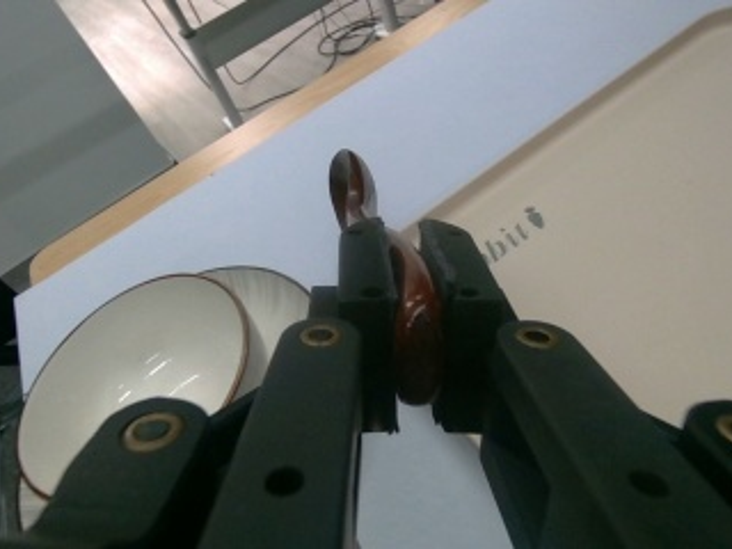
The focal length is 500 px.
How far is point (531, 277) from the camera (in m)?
0.280
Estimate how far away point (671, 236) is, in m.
0.270
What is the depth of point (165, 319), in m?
0.265
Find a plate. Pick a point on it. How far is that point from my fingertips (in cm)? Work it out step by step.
Where the fingertips would meet: pixel (412, 283), depth ≈ 11.2 cm
Plate: pixel (156, 346), depth ≈ 26.8 cm
Forward = object depth - fingertip depth = 26.8 - 11.2 = 15.6 cm
Right of the fingertips ≈ -12.5 cm
Down from the fingertips ≈ 3.7 cm
Total distance = sqrt(forward^2 + right^2 + down^2) = sqrt(15.6^2 + (-12.5)^2 + 3.7^2) = 20.3 cm
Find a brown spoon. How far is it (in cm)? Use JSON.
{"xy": [417, 335], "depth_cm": 8.8}
